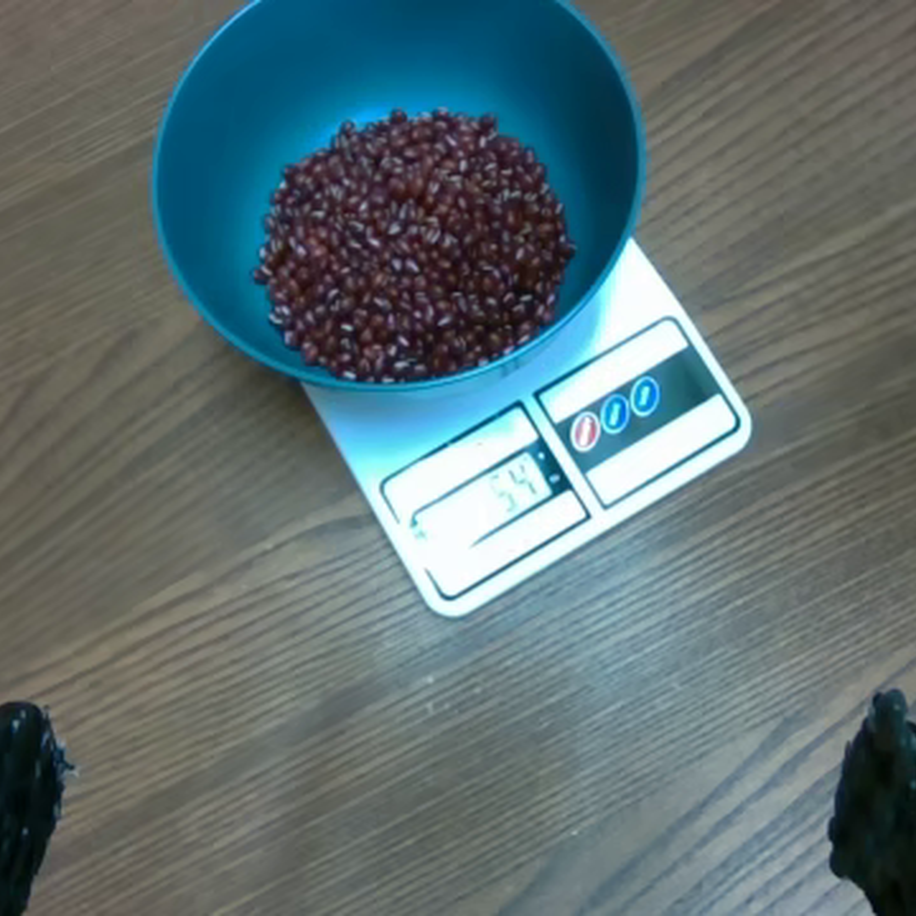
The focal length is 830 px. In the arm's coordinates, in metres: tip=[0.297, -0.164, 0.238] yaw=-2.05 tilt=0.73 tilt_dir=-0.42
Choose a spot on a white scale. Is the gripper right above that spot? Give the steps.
White scale: at (505, 461)
Spot straight below the gripper: (488, 711)
Gap right in the picture ≈ 0.007 m
Gap up in the picture ≈ 0.097 m
Picture right, in the arm's axes = (cos(yaw), sin(yaw)) = (cos(-2.05), sin(-2.05)) = (-0.461, -0.887)
Picture up, in the arm's axes = (-sin(yaw), cos(yaw)) = (0.887, -0.461)
Move = gap right * picture right + gap up * picture up = 0.007 * (-0.461, -0.887) + 0.097 * (0.887, -0.461) = (0.083, -0.051) m
New position = tip + move = (0.297, -0.164) + (0.083, -0.051) = (0.380, -0.215) m
Distance to move = sqrt(0.083^2 + (-0.051)^2) = 0.097 m
Lined up (within 0.02 m)? 0.097 >= 0.02, so no
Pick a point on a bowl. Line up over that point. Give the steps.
Bowl: at (309, 64)
Spot straight below the gripper: (488, 711)
Gap right in the picture ≈ -0.070 m
Gap up in the picture ≈ 0.244 m
Picture right, in the arm's axes = (cos(yaw), sin(yaw)) = (cos(-2.05), sin(-2.05)) = (-0.461, -0.887)
Picture up, in the arm's axes = (-sin(yaw), cos(yaw)) = (0.887, -0.461)
Move = gap right * picture right + gap up * picture up = -0.070 * (-0.461, -0.887) + 0.244 * (0.887, -0.461) = (0.249, -0.050) m
New position = tip + move = (0.297, -0.164) + (0.249, -0.050) = (0.546, -0.214) m
Distance to move = sqrt(0.249^2 + (-0.050)^2) = 0.254 m
Lined up before the move (within 0.02 m)? 0.254 >= 0.02, so no
